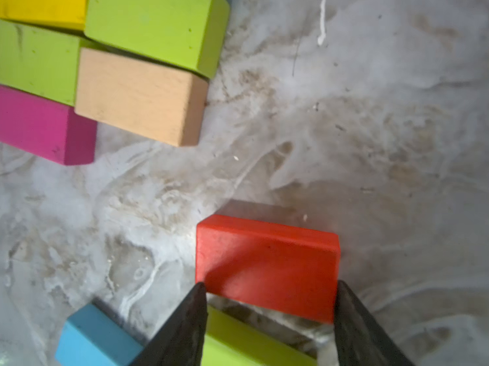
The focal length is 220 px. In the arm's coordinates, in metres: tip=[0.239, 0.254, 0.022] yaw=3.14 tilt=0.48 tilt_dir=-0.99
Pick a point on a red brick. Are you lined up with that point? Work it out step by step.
Red brick: at (267, 265)
Going straight down, the gripper lands at: (272, 294)
Gap right in the image ~ 0.000 m
Gap up in the image ~ 0.015 m
Image right, in the arm's axes = (cos(yaw), sin(yaw)) = (cos(3.14), sin(3.14)) = (-1.000, 0.002)
Image up, in the arm's axes = (-sin(yaw), cos(yaw)) = (-0.002, -1.000)
Move = gap right * image right + gap up * image up = 0.000 * (-1.000, 0.002) + 0.015 * (-0.002, -1.000) = (0.000, -0.015) m
New position = tip + move = (0.239, 0.254) + (0.000, -0.015) = (0.239, 0.239) m
Length of the move = sqrt(0.000**2 + (-0.015)**2) = 0.015 m
Lined up (within 0.02 m)? 0.015 < 0.02, so yes
